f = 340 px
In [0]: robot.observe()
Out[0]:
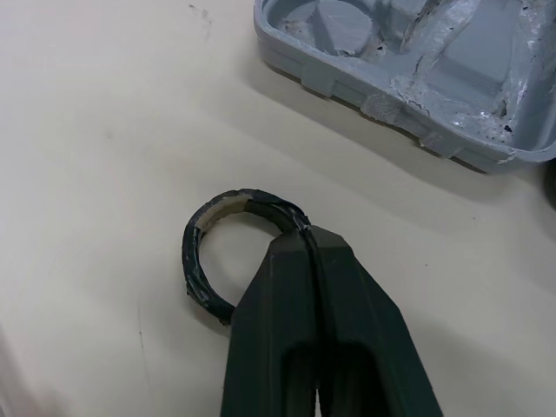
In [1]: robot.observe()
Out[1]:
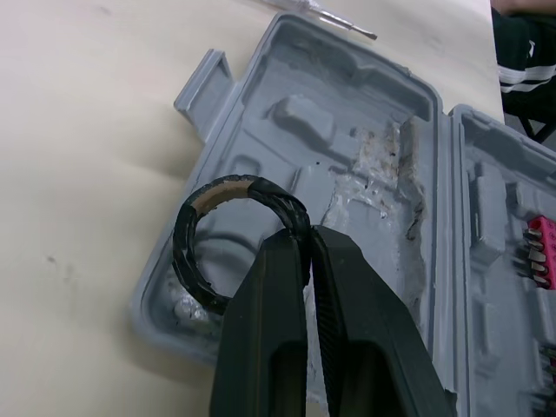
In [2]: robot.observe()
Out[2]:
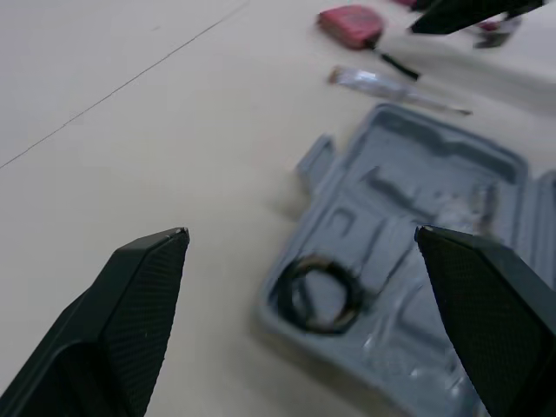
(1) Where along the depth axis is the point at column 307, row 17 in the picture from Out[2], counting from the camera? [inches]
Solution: 15.3 inches.
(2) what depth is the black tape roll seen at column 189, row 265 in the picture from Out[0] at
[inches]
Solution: 3.9 inches.
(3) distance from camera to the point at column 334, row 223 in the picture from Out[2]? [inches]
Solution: 8.4 inches.
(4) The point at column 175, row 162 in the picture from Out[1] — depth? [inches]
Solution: 6.5 inches.
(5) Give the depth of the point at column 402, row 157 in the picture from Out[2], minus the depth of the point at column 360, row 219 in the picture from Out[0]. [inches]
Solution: 5.3 inches.
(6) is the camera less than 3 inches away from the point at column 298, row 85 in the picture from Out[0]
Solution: No.
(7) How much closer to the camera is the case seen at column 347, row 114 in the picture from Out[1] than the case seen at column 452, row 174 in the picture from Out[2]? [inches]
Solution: 1.6 inches.
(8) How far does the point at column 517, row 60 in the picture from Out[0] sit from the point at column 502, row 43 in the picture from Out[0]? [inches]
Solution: 0.4 inches.
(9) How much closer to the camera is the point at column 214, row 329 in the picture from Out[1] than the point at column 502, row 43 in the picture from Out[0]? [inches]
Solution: 0.9 inches.
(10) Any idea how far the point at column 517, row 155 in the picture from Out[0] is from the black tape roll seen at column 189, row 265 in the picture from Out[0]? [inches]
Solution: 4.3 inches.
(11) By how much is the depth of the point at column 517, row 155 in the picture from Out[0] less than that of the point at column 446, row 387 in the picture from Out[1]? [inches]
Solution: 1.0 inches.
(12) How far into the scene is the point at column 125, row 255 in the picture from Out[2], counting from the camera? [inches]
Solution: 2.9 inches.
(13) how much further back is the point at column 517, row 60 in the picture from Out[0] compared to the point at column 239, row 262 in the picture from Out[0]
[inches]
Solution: 1.3 inches.
